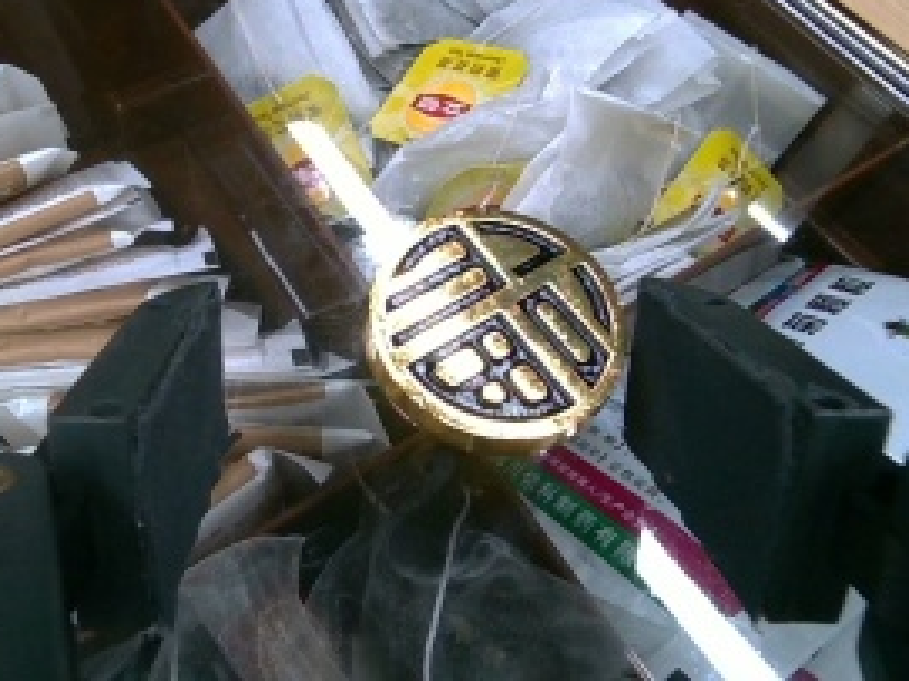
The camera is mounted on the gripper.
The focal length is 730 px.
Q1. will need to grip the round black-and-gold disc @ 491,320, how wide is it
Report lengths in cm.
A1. 3 cm

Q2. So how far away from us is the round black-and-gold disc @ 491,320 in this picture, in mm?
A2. 91 mm

